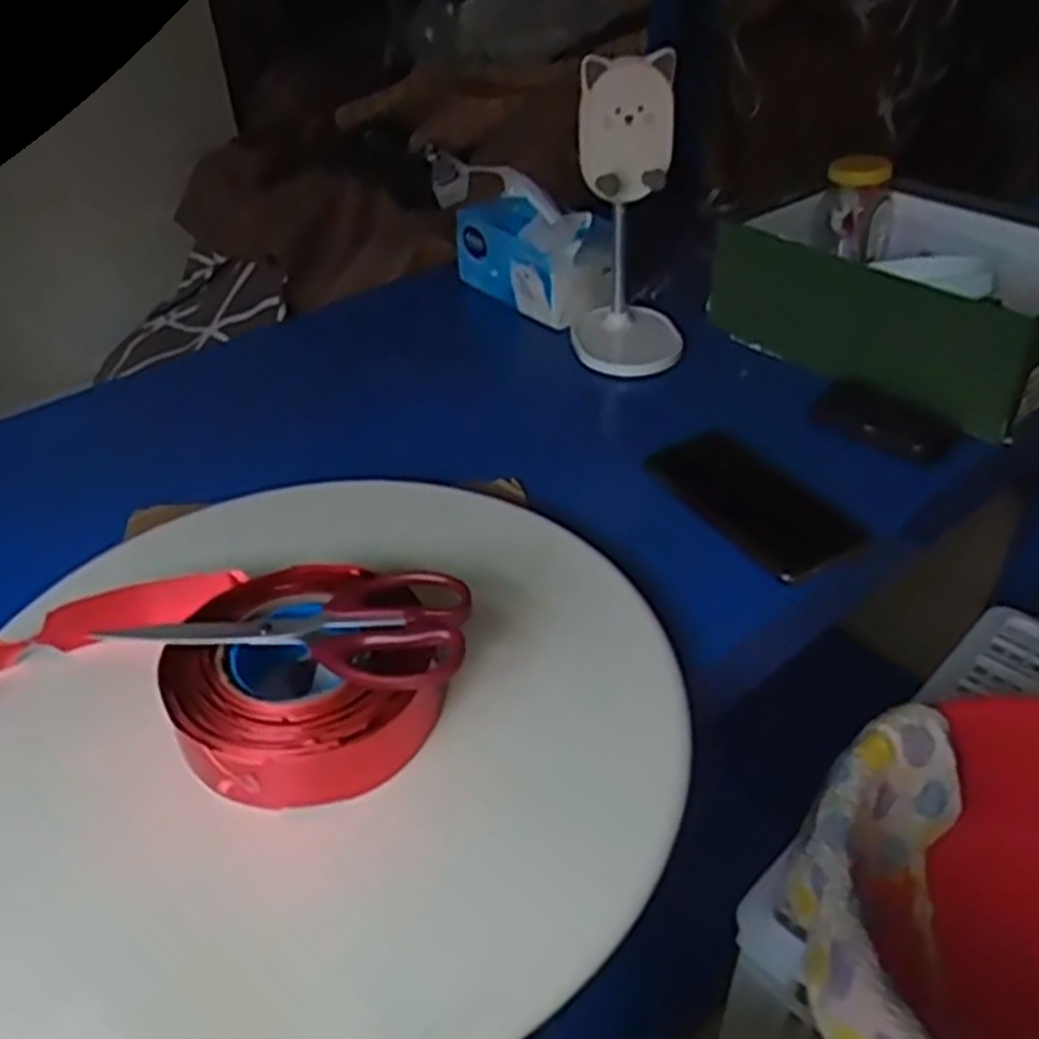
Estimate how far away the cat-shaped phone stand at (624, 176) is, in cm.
79.9
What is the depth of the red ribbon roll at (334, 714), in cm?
49.6
